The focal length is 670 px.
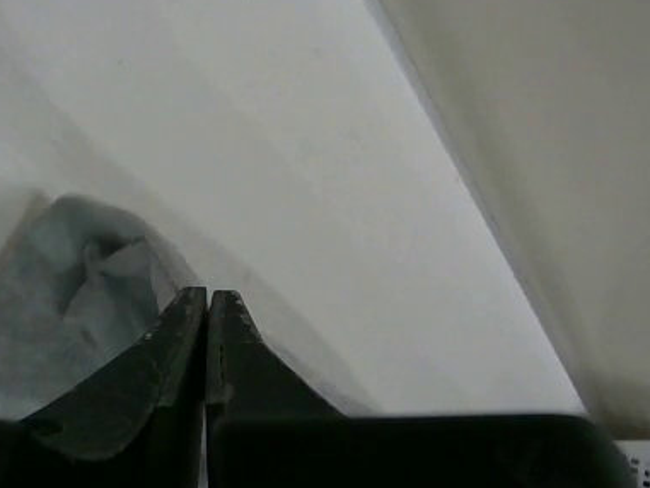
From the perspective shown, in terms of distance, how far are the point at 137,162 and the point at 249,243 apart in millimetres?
72

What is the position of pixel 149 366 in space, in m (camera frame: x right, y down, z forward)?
(-0.026, 0.018, 0.095)

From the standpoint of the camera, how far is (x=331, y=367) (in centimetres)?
35.8

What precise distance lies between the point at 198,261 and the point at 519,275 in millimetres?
361

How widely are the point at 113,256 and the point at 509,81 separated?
28.6 cm

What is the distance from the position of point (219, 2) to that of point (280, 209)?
9.8cm

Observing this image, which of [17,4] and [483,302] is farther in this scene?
[483,302]

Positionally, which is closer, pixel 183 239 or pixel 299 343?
pixel 183 239

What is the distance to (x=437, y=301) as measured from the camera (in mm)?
455

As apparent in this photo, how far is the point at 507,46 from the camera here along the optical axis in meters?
0.400

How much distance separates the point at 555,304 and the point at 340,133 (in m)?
0.346

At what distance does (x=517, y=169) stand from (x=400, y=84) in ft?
0.438

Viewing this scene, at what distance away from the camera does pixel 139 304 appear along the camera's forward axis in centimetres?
24.0

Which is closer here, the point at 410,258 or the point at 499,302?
the point at 410,258

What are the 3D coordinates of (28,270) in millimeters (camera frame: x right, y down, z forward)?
(-99, 9, 211)

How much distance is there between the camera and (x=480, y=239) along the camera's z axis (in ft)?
1.656

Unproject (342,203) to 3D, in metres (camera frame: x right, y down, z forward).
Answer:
(0.008, -0.021, 0.359)

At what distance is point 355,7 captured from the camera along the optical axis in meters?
0.362

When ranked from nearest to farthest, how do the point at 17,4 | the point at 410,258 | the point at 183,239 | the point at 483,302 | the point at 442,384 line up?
the point at 17,4 < the point at 183,239 < the point at 410,258 < the point at 442,384 < the point at 483,302

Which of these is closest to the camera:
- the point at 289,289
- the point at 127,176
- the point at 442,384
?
the point at 127,176

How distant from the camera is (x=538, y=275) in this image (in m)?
0.586

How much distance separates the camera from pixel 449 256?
1.529 ft

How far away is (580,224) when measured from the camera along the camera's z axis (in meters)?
0.517
